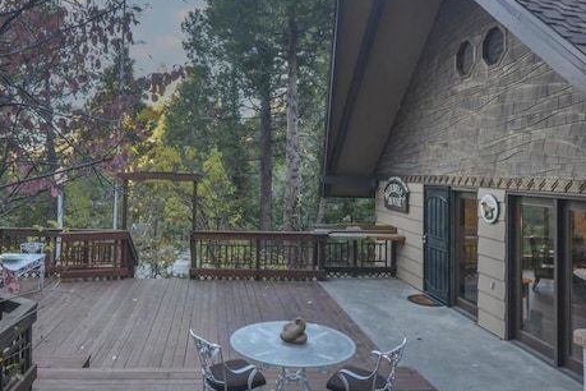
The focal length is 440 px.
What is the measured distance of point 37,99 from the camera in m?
2.06

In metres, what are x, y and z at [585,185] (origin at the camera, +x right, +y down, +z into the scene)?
(2.70, -0.10, 4.35)

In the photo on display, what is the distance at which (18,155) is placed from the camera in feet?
6.86

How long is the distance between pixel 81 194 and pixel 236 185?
4923mm

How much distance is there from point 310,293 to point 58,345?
13.3 ft

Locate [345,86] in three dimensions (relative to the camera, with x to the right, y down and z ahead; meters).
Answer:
(0.93, -1.99, 8.07)

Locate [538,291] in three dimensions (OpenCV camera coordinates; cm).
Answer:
(274, 108, 525)

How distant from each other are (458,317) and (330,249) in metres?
3.22

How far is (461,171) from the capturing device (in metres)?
6.56

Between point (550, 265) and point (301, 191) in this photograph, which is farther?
point (301, 191)

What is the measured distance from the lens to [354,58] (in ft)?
25.4

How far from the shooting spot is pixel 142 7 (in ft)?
7.09

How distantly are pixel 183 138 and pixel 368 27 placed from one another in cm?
800

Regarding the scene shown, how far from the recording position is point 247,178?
48.8 ft

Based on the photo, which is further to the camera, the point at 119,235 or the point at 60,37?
the point at 119,235

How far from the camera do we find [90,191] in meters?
11.7

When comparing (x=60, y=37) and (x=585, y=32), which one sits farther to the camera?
(x=585, y=32)

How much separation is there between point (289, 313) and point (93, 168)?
15.9 feet

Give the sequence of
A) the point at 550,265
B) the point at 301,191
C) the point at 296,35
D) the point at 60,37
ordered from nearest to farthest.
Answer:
the point at 60,37 → the point at 550,265 → the point at 296,35 → the point at 301,191

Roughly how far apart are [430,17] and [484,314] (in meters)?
4.66

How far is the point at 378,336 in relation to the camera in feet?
18.4

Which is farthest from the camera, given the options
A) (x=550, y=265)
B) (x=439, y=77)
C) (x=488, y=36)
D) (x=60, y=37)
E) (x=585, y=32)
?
(x=439, y=77)

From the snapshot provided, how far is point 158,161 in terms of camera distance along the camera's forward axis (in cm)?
1386
